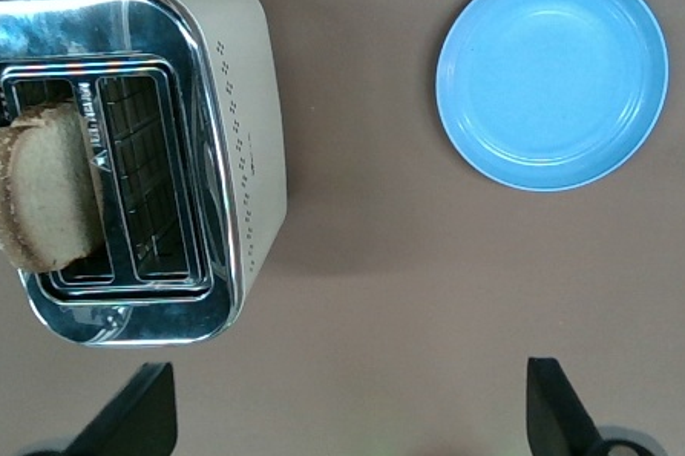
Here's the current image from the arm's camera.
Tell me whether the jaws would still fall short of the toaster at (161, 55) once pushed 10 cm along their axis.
yes
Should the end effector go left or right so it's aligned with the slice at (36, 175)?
left
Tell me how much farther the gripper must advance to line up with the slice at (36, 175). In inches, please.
7.3 in
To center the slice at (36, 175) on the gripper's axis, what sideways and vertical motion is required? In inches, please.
7.9 in left, 1.2 in up
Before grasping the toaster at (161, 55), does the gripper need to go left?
yes
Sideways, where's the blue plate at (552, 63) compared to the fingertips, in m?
0.150 m right
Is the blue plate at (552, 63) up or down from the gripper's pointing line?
up
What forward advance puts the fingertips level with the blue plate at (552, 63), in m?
0.368 m
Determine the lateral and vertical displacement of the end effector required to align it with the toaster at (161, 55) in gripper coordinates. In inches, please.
5.0 in left, 3.9 in up
